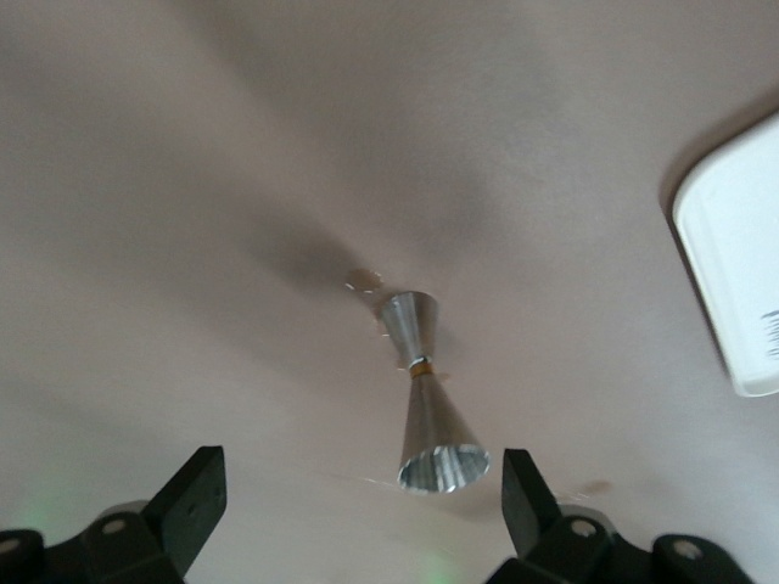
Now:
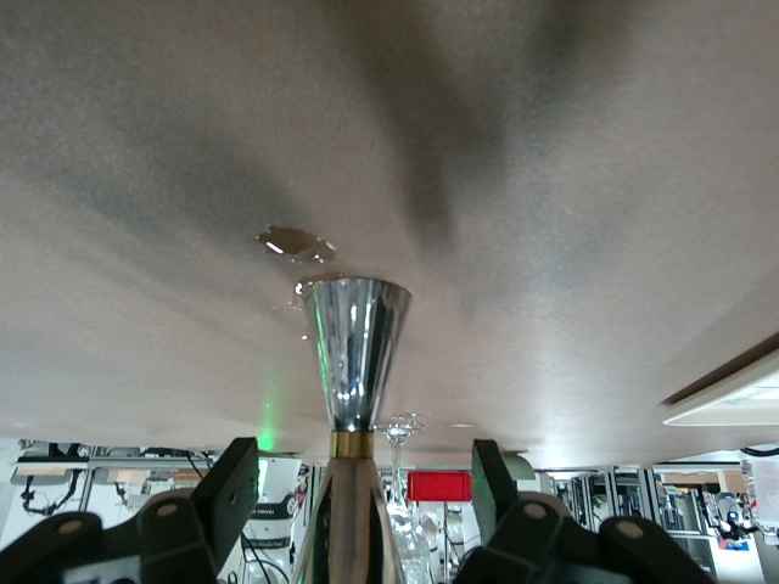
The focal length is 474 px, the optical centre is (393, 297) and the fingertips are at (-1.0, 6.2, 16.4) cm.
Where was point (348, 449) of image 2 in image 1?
[415, 372]
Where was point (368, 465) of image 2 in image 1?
[432, 382]
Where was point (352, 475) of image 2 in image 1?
[423, 386]
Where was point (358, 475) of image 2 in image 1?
[424, 387]
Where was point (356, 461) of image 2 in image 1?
[420, 377]
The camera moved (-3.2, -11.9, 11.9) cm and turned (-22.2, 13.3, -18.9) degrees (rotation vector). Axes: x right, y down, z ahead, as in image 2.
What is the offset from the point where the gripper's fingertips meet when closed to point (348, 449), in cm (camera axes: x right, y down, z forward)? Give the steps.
Match in image 1: (415, 372)
Lens distortion: small
Without the rotation = (415, 372) rotated by (22.2, -13.3, 18.9) degrees = (309, 172)
Disparity in y = 172 - 449 = -277 px
Pixels from centre = 172 - 297 = -125 px
Depth = (focal length * move down - pixels from centre * move ahead) / disparity = (474 * (-11.9) - (-125) * 11.9) / (-277) = (-5640.6 - (-1487.5)) / (-277) = -4153.1 / (-277) = 15.0 cm
Right of the camera = (x - centre x) * depth / focal length = (348 - 393) * 15.0 / 474 = -1.4 cm
Down from the camera = (y - centre y) * depth / focal length = (449 - 297) * 15.0 / 474 = 4.8 cm
Offset = (right, down, depth) - fingertips = (-1.4, 4.8, 15.0) - (-1.0, 6.2, 16.4) = (-0.4, -1.4, -1.4) cm
Would closing now pinch that exact spot? maybe
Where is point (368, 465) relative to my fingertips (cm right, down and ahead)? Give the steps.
Match in image 1: (432, 382)
Lens distortion: small
Without the rotation = (432, 382) rotated by (22.2, -13.3, 18.9) degrees = (323, 188)
Disparity in y = 188 - 465 = -277 px
Pixels from centre = 188 - 297 = -109 px
Depth = (focal length * move down - pixels from centre * move ahead) / disparity = (474 * (-11.9) - (-109) * 11.9) / (-277) = (-5640.6 - (-1297.1)) / (-277) = -4343.5 / (-277) = 15.7 cm
Right of the camera = (x - centre x) * depth / focal length = (368 - 393) * 15.7 / 474 = -0.8 cm
Down from the camera = (y - centre y) * depth / focal length = (465 - 297) * 15.7 / 474 = 5.6 cm
Offset = (right, down, depth) - fingertips = (-0.8, 5.6, 15.7) - (-1.0, 6.2, 16.4) = (0.2, -0.6, -0.7) cm
Would closing now pinch that exact spot? yes
